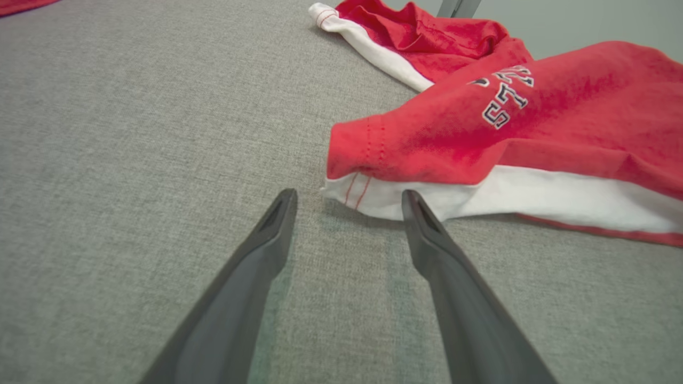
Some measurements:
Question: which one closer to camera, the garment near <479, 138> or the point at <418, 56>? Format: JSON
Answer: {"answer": "garment near <479, 138>"}

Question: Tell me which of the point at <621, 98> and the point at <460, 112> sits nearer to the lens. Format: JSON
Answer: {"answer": "point at <460, 112>"}

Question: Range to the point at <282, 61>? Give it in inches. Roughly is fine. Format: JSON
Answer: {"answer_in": 7}

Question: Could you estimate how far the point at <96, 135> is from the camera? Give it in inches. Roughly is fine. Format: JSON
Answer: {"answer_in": 5}

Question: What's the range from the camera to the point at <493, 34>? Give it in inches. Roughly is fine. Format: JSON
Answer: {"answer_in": 8}

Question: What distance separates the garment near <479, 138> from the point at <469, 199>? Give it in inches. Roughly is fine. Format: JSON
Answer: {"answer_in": 1}

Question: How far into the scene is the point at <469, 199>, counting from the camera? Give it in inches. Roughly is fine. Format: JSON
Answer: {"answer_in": 5}

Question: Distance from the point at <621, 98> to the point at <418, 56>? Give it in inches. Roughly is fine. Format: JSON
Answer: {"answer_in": 5}

